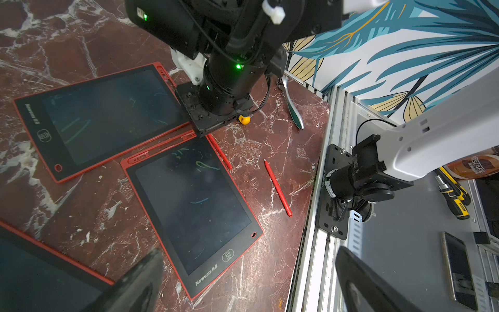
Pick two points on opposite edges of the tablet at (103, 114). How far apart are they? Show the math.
Physical size ≈ 14.3 cm
Opposite edges: (87, 80), (122, 153)
Apparent size = √((122 − 87)² + (153 − 80)²) = 81 px
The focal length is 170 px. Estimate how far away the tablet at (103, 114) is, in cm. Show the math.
Distance from the camera = focal length × physical size / apparent size = 170 × 14.3 / 81 = 30.0 cm
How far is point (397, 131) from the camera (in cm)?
25.4
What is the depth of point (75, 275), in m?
0.216
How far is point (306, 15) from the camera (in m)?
0.110
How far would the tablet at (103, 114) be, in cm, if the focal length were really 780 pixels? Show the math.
Distance from the camera = focal length × physical size / apparent size = 780 × 14.3 / 81 = 137.7 cm
